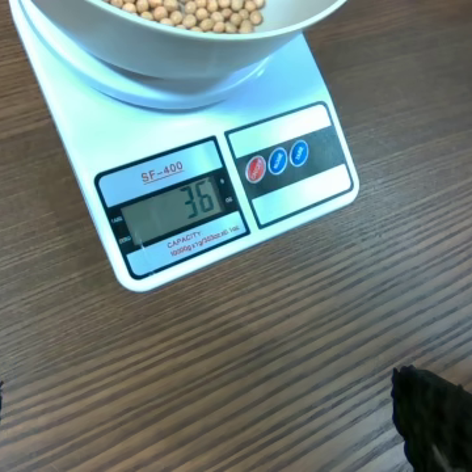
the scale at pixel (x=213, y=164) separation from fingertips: 0.15m
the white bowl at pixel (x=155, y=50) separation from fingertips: 0.12m
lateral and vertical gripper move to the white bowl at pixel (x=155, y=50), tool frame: left: 0.02m, then up: 0.07m
